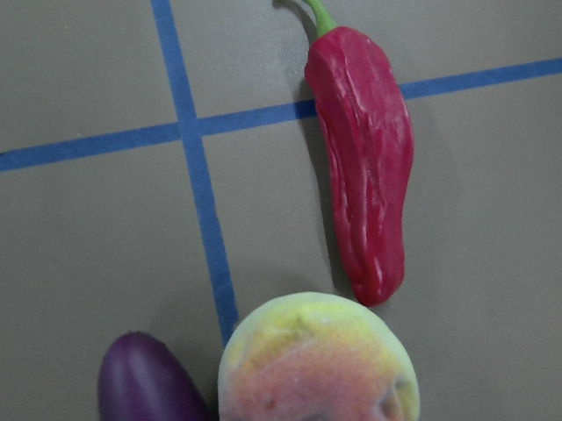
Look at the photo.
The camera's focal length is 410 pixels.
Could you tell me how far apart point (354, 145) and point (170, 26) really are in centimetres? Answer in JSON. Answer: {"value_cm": 12.2}
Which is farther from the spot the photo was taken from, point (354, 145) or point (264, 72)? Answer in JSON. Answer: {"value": "point (264, 72)"}
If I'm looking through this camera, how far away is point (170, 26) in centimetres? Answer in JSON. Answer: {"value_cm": 22.1}
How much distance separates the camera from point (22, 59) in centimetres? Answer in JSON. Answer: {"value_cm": 20.6}
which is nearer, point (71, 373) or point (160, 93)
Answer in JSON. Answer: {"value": "point (71, 373)"}
